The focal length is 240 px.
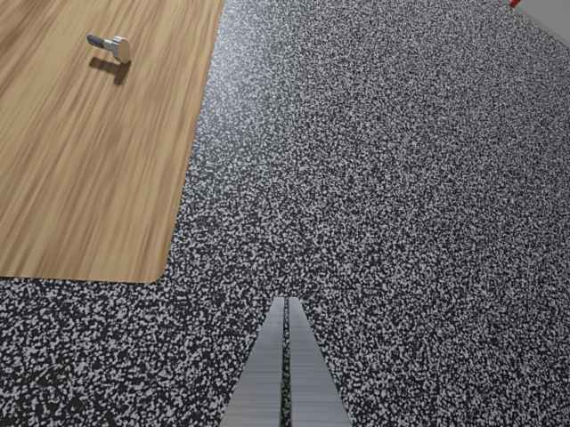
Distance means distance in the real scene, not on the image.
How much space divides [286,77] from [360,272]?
215 mm

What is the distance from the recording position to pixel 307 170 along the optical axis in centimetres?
21.6

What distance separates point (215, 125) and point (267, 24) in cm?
17.2

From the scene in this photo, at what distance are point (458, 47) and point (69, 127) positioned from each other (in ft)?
1.759

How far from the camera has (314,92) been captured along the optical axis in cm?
25.9

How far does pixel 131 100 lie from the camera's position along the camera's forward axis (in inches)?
7.76

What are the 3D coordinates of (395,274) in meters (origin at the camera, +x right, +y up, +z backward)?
(0.093, -0.051, -0.198)

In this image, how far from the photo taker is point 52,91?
7.21 inches

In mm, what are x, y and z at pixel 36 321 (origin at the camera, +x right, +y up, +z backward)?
(-137, -60, -130)

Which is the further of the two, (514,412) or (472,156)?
(472,156)

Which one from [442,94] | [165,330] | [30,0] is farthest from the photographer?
[442,94]

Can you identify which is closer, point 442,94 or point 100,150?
point 100,150

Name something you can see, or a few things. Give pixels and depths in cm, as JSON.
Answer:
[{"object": "bolt", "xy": [115, 46], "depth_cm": 19.4}]

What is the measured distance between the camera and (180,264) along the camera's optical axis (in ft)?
0.522

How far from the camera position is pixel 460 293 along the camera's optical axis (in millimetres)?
207

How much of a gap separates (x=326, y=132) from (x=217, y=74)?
12.2cm

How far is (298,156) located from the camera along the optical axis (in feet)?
0.721

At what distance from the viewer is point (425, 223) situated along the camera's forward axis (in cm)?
22.7
